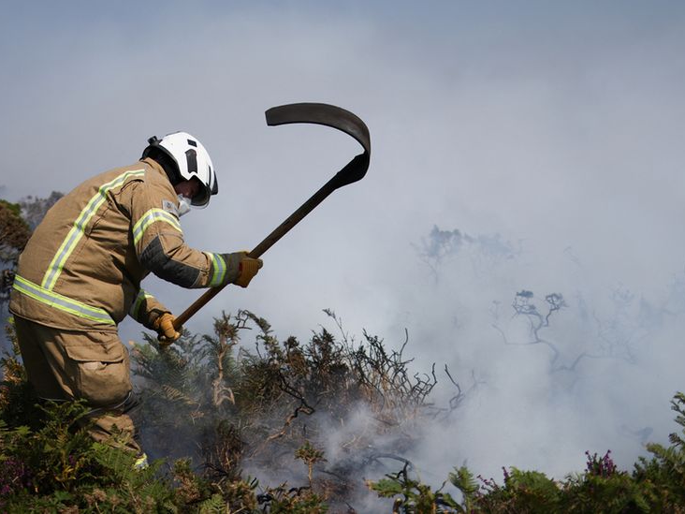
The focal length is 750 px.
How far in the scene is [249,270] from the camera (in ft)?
15.0

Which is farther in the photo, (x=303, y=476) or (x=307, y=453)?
(x=303, y=476)

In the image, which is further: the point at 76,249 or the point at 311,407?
the point at 311,407

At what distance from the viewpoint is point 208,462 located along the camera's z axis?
5179 mm

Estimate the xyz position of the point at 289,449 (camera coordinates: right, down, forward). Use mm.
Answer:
(-378, 1375, 5362)

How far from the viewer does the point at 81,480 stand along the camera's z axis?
155 inches

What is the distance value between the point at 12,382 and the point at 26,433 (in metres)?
1.11

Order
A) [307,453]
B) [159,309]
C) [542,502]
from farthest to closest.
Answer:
[159,309]
[307,453]
[542,502]

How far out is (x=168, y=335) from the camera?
479cm

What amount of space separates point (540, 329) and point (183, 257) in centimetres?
387

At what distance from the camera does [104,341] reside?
4.31 metres

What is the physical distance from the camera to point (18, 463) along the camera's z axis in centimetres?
387

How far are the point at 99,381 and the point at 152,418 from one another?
4.25 feet

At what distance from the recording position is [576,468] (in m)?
5.52

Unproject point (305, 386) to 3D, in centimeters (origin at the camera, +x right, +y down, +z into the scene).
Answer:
(-29, 100, 583)

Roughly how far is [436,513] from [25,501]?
196 centimetres

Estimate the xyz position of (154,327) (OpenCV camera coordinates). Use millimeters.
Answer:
(-1245, 466, 4943)

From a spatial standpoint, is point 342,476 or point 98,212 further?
point 342,476

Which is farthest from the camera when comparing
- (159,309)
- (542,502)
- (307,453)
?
(159,309)

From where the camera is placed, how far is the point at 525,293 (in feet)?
23.4

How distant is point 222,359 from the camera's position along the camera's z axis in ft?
18.7

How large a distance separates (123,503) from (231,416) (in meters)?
2.10

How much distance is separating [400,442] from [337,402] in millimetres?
575
